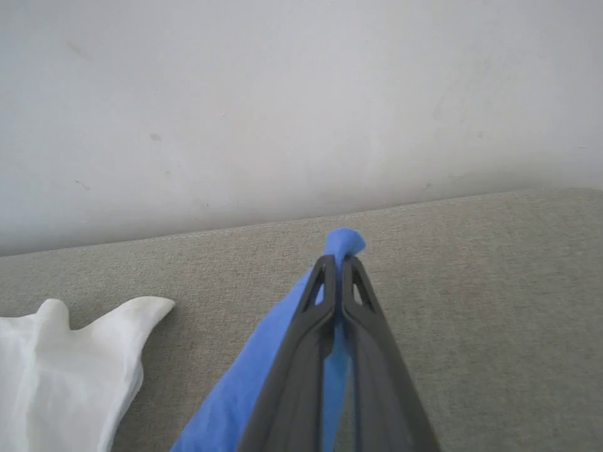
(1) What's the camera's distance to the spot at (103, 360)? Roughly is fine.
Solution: 20 cm
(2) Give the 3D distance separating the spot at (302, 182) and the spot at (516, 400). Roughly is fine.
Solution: 26 cm
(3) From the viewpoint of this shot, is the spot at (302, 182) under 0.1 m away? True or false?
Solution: false
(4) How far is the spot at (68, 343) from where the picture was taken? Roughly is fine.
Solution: 22 cm
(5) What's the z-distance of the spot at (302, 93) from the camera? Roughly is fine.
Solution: 24 cm
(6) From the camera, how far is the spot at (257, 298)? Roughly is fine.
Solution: 23 cm
